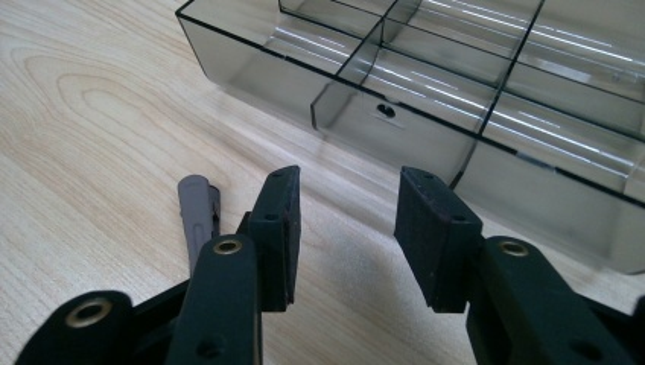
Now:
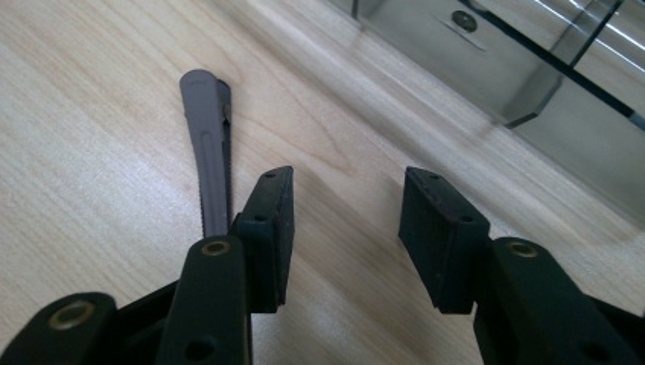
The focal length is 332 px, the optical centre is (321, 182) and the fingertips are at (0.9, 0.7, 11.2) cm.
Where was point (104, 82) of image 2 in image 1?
[113, 198]
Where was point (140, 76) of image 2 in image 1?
[144, 190]
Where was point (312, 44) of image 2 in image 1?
[285, 153]
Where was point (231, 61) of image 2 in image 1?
[221, 171]
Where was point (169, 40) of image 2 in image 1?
[171, 161]
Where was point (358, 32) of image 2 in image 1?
[321, 141]
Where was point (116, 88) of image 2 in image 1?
[123, 201]
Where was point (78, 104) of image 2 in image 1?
[88, 217]
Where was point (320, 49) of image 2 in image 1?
[292, 155]
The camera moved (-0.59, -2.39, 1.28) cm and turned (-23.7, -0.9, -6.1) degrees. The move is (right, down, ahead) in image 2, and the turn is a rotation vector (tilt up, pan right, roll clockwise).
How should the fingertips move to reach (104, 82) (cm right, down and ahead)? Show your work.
Same point in image 1: (113, 198)
Lens distortion: small
With the camera's turn undone = (113, 198) rotated by (23.7, 0.9, 6.1) degrees = (110, 31)
Disparity in y = 31 - 82 = -51 px
Pixels from centre = 31 - 182 = -151 px
Depth = (focal length * move down - pixels from centre * move ahead) / disparity = (332 * (-2.39) - (-151) * 1.28) / (-51) = (-793.48 - (-193.28)) / (-51) = -600.2 / (-51) = 11.8 cm
Right of the camera = (x - centre x) * depth / focal length = (104 - 321) * 11.8 / 332 = -7.7 cm
Down from the camera = (y - centre y) * depth / focal length = (82 - 182) * 11.8 / 332 = -3.6 cm
From the fingertips = (right, down, depth) - fingertips = (-7.7, -3.6, 11.8) - (0.9, 0.7, 11.2) = (-8.6, -4.3, 0.6) cm
Between the fingers? no
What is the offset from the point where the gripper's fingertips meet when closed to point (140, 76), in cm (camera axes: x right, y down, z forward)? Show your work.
Same point in image 1: (144, 190)
Lens distortion: small
With the camera's turn undone = (144, 190) rotated by (23.7, 0.9, 6.1) degrees = (143, 25)
Disparity in y = 25 - 76 = -51 px
Pixels from centre = 25 - 182 = -157 px
Depth = (focal length * move down - pixels from centre * move ahead) / disparity = (332 * (-2.39) - (-157) * 1.28) / (-51) = (-793.48 - (-200.96)) / (-51) = -592.52 / (-51) = 11.6 cm
Right of the camera = (x - centre x) * depth / focal length = (140 - 321) * 11.6 / 332 = -6.3 cm
Down from the camera = (y - centre y) * depth / focal length = (76 - 182) * 11.6 / 332 = -3.7 cm
From the fingertips = (right, down, depth) - fingertips = (-6.3, -3.7, 11.6) - (0.9, 0.7, 11.2) = (-7.2, -4.4, 0.4) cm
Between the fingers? no
